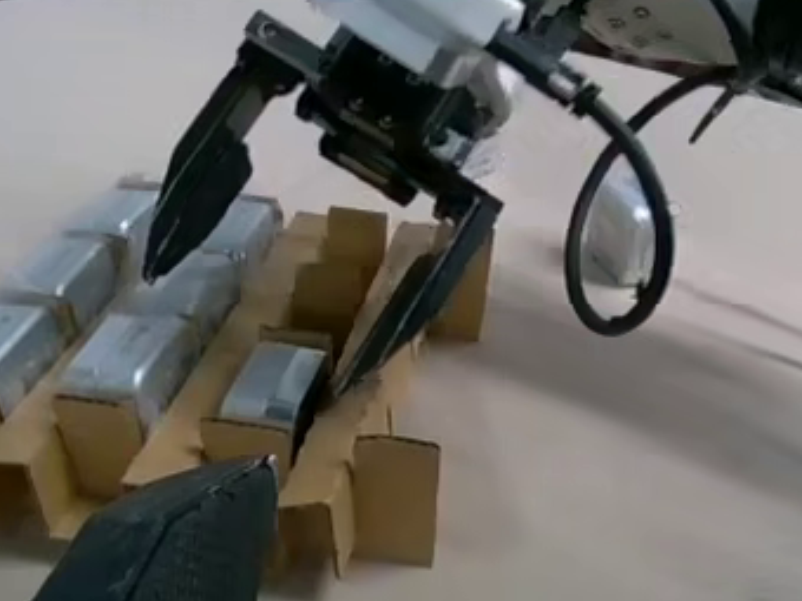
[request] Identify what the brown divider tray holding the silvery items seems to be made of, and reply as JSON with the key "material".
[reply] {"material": "cardboard"}
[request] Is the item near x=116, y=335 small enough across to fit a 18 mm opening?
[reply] No
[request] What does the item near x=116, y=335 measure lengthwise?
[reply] Best guess, 53 mm.
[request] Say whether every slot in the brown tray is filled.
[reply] No, at least one slot in the tray is empty.
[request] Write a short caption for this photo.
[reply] Robot gripper over packaged items in cardboard
